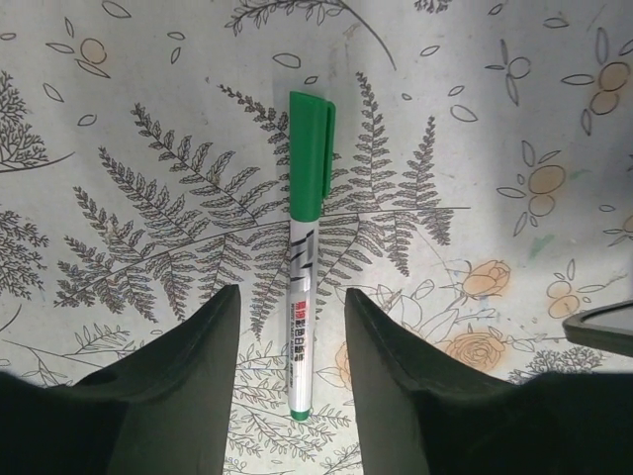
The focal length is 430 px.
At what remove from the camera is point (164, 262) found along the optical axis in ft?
0.52

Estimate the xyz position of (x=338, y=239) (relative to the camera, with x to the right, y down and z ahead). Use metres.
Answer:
(0.008, 0.001, 0.159)

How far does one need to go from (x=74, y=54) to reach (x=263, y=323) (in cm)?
11.5

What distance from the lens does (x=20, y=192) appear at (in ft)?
0.47

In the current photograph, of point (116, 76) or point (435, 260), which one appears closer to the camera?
point (116, 76)

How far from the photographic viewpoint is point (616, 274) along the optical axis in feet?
0.57

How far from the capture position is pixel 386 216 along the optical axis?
0.512 feet

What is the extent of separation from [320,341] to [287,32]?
0.393 feet

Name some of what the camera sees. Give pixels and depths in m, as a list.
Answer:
- capped green marker [307, 248]: 0.156 m

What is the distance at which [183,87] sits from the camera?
0.430ft

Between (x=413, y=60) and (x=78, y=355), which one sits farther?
(x=78, y=355)

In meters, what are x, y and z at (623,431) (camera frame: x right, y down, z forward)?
(0.023, 0.015, 0.032)

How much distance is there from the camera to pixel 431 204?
0.509 ft

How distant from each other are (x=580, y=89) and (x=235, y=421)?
0.638 feet

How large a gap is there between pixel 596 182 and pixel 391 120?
0.08 m

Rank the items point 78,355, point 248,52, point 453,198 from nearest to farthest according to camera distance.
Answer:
point 248,52 → point 453,198 → point 78,355

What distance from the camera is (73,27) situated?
122 mm

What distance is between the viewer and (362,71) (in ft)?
0.43
